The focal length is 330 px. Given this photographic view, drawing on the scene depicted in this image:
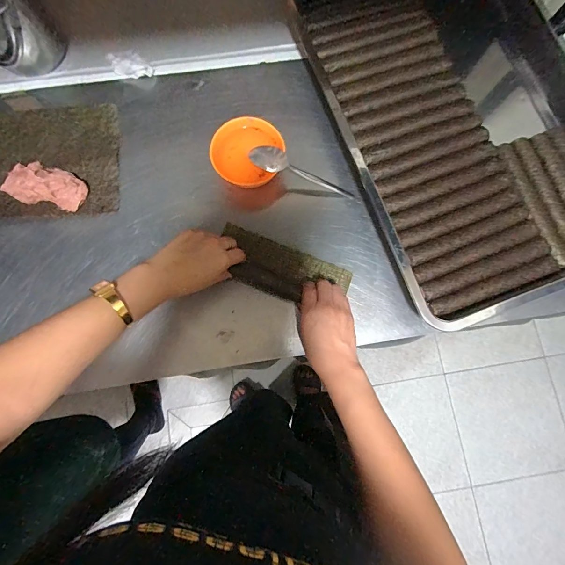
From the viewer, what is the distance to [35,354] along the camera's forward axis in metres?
0.28

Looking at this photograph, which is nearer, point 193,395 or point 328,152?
point 328,152

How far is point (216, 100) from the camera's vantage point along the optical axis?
1.726ft

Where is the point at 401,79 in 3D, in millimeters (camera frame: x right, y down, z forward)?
(191, -326, 533)

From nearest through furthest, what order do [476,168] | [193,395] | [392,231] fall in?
1. [392,231]
2. [476,168]
3. [193,395]

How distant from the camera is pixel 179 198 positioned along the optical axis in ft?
1.66

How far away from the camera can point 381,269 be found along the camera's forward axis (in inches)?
19.59

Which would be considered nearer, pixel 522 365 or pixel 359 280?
pixel 359 280

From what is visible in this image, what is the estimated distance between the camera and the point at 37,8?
1.590 ft

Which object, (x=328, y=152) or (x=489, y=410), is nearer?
(x=328, y=152)

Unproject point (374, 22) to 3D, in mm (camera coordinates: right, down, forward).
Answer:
(149, -419, 535)

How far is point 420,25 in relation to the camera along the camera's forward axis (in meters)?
0.54

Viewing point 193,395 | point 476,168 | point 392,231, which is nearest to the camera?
point 392,231

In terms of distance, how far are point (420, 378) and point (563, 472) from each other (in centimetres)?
59.9

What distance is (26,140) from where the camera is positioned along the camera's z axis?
1.697 feet

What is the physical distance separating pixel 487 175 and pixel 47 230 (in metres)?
0.66

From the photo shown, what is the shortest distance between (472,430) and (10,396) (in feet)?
4.58

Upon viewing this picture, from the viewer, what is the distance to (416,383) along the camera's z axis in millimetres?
1266

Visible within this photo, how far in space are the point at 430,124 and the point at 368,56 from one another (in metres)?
0.15

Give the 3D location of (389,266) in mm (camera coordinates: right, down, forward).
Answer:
(160, -24, 497)

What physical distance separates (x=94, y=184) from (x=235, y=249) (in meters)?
0.26

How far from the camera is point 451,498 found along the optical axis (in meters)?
1.19

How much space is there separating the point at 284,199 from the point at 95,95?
13.85 inches
